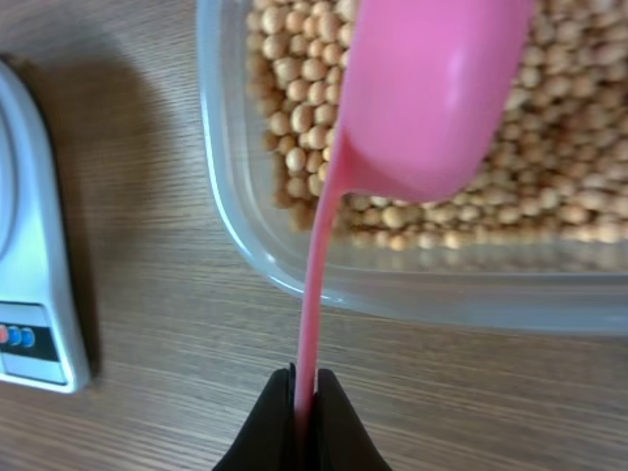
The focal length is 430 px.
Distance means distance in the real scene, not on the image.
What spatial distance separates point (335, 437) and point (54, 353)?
0.25 metres

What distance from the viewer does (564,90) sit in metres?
0.12

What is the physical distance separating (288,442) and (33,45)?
0.29 meters

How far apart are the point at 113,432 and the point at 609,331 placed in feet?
0.92

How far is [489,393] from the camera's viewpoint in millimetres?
170

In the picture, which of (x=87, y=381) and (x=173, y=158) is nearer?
(x=173, y=158)

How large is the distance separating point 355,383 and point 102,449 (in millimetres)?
192

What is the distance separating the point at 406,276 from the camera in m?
0.12

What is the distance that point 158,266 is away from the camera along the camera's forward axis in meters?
0.23

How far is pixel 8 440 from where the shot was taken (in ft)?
1.05

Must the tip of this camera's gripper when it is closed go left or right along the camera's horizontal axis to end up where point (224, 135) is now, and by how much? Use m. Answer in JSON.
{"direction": "left", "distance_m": 0.024}

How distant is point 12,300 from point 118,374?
0.265 ft

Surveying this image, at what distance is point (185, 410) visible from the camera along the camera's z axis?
0.24m

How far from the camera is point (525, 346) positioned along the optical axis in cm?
16.3

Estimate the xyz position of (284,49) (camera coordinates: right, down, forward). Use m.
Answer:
(-0.009, -0.054, 0.122)

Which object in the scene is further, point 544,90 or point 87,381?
point 87,381

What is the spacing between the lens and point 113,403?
263 mm

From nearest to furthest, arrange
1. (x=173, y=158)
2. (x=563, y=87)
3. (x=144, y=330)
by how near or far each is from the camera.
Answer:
(x=563, y=87)
(x=173, y=158)
(x=144, y=330)

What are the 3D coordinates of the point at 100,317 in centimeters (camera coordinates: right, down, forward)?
(-13.2, 5.1, 25.8)

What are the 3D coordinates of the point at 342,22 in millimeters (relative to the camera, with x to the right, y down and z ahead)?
(8, -60, 120)

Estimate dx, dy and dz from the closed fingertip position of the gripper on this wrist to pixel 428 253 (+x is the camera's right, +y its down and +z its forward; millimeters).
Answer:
(37, -29, 33)

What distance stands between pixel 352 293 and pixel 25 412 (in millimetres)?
315

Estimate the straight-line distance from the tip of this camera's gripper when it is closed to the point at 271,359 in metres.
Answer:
0.12

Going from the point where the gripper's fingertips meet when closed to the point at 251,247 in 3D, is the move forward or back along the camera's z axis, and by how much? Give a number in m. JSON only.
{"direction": "forward", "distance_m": 0.025}

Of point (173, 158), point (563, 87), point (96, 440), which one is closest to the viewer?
point (563, 87)

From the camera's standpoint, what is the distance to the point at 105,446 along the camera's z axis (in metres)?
0.27
